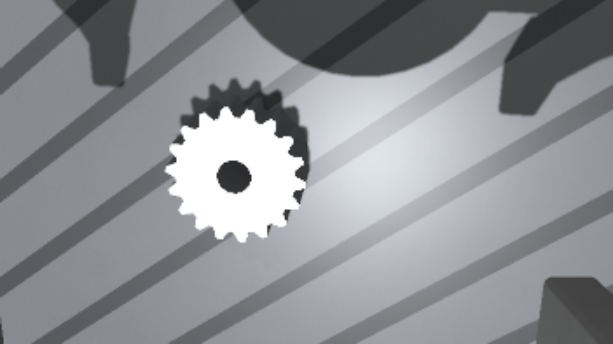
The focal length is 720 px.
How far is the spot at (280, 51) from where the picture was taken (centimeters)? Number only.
17.2

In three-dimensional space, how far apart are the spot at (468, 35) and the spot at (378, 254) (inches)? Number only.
2.3

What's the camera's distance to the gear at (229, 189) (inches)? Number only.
6.8

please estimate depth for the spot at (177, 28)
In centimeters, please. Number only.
17.2

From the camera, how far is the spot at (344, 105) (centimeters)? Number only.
17.5

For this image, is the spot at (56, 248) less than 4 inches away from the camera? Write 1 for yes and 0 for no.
0

